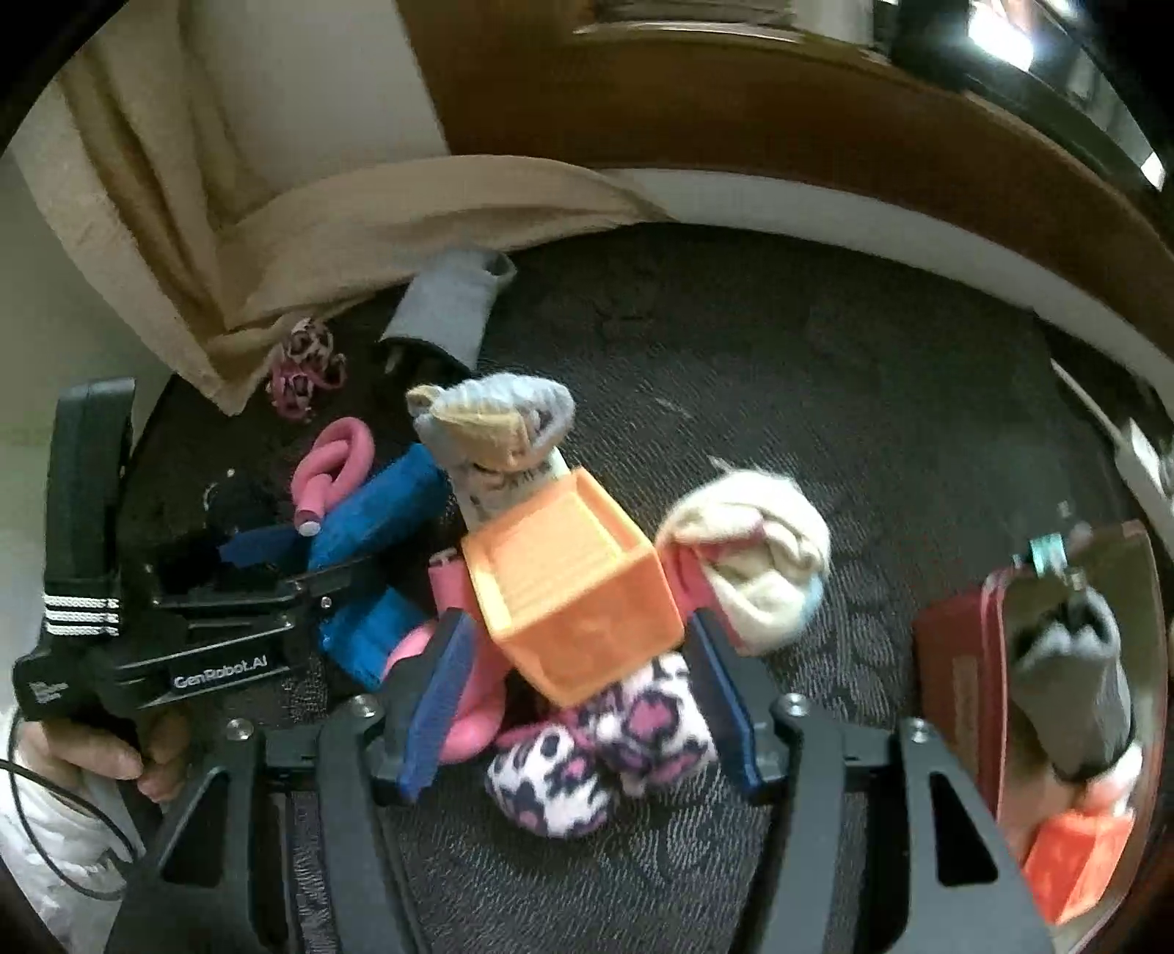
Towing the stiff orange plastic cube seen at column 569, row 581 and the grey sock seen at column 442, row 312 away from the lens together, is the stiff orange plastic cube seen at column 569, row 581 the trailing one? Yes.
If you scatter-plot the objects' pixel coordinates on matplotlib's default y-up axes without inverting them, which of the grey sock seen at column 442, row 312 or the stiff orange plastic cube seen at column 569, row 581 is plotted higher? The stiff orange plastic cube.
